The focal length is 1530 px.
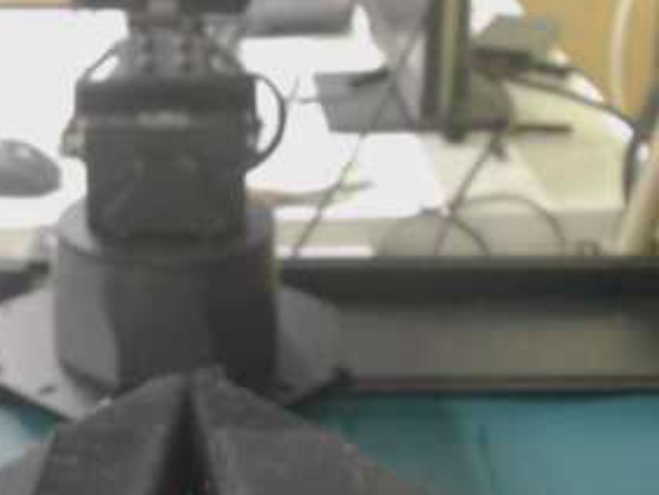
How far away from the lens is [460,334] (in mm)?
1032

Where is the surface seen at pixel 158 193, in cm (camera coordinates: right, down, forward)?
(-10.1, -3.2, 90.4)

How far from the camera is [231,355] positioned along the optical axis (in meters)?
0.913

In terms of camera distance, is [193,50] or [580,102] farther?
[580,102]

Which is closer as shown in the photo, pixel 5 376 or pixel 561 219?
pixel 5 376

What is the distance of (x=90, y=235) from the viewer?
919 millimetres

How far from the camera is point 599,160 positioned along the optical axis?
5.140 feet

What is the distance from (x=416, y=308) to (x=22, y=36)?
1234 millimetres

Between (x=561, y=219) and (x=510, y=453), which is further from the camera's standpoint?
(x=561, y=219)

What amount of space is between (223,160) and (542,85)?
894 millimetres

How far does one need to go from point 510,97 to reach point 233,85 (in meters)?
0.870

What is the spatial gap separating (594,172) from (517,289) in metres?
0.452

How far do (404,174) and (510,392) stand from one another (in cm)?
59.8

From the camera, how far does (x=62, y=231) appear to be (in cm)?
92.6

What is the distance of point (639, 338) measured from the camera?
3.387 ft

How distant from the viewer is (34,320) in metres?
0.994

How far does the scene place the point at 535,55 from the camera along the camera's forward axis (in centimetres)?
180.2

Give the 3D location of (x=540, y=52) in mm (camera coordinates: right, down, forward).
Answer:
(238, -220, 1804)

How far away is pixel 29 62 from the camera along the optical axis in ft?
6.668

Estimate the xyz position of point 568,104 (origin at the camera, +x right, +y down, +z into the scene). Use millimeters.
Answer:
(259, -154, 1723)

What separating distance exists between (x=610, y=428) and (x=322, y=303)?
21.8 centimetres
